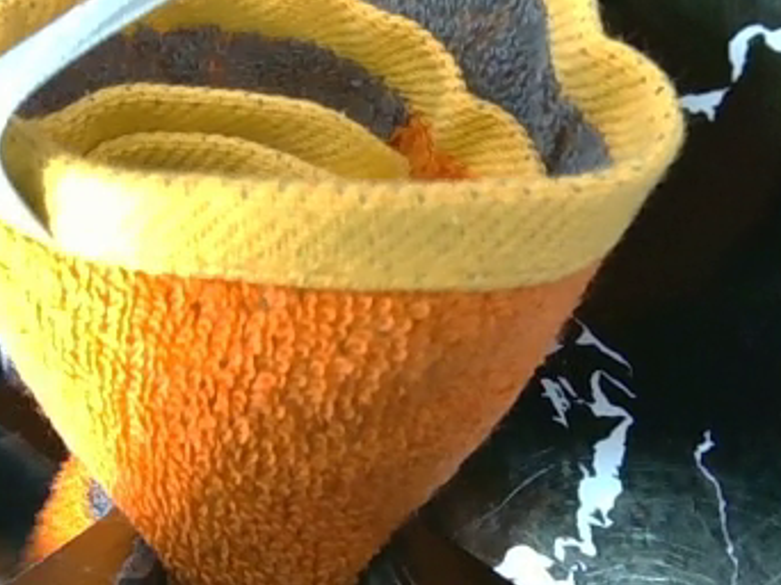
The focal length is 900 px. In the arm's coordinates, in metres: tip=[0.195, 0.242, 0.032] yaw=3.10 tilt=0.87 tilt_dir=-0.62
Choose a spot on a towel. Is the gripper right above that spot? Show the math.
Towel: pixel (325, 199)
Spot straight below the gripper: (348, 421)
Offset right in the image ≈ 0.050 m (as if seen from straight overhead; perspective puts the point's pixel left of the landing spot)
Offset up in the image ≈ 0.064 m
Image right, in the arm's axes = (cos(yaw), sin(yaw)) = (cos(3.10), sin(3.10)) = (-0.999, 0.042)
Image up, in the arm's axes = (-sin(yaw), cos(yaw)) = (-0.042, -0.999)
Move = offset right · image right + offset up · image up = 0.050 · (-0.999, 0.042) + 0.064 · (-0.042, -0.999) = (-0.053, -0.062) m
Target = tip + move = (0.195, 0.242) + (-0.053, -0.062) = (0.142, 0.180) m
Distance to move = √((-0.053)² + (-0.062)²) = 0.082 m
Lined up (within 0.02 m)? 0.082 ≥ 0.02, so no
